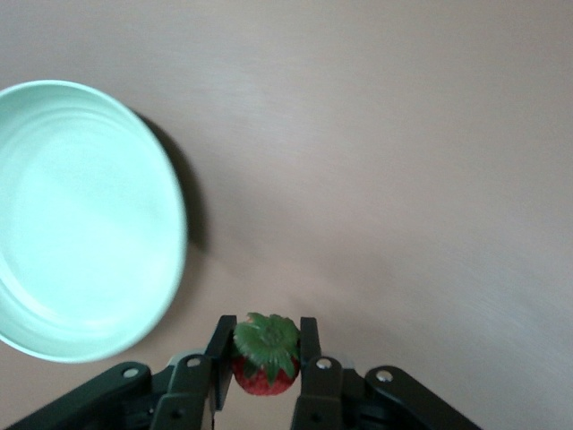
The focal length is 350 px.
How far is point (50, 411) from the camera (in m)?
0.093
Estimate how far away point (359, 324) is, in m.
0.239
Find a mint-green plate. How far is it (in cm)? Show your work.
Location: (94, 235)
Edge pixels: (93, 89), (93, 359)
Span in pixels = 359 − 89 = 270 px
Actual span ≈ 18.7 cm
Depth = focal length × actual span / span in pixels = 350 × 18.7 / 270 = 24.2 cm
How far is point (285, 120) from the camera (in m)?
0.237
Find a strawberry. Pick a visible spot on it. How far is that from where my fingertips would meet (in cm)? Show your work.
Where the fingertips would meet: pixel (267, 350), depth ≈ 16.4 cm
Strawberry: pixel (265, 365), depth ≈ 13.4 cm
Forward = object depth − fingertip depth = 13.4 − 16.4 = -3.0 cm
Right of the fingertips ≈ 0.1 cm
Down from the fingertips ≈ -0.5 cm
Total distance = √(forward² + right² + down²) = √((-3.0)² + 0.1² + (-0.5)²) = 3.0 cm
